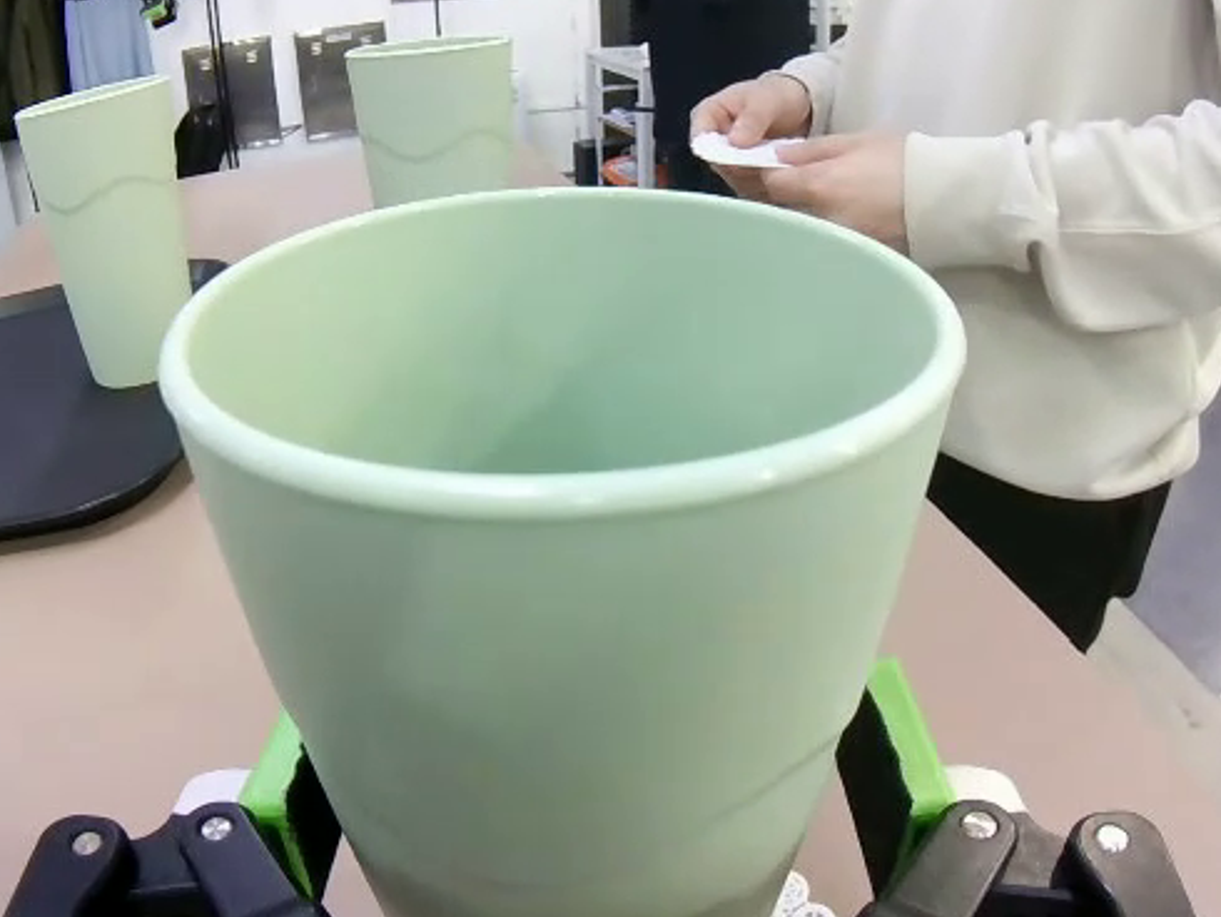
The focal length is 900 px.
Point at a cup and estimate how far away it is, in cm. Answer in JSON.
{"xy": [619, 641], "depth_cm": 6.6}
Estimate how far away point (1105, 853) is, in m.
0.08
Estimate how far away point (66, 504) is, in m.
0.35
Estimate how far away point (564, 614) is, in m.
0.06
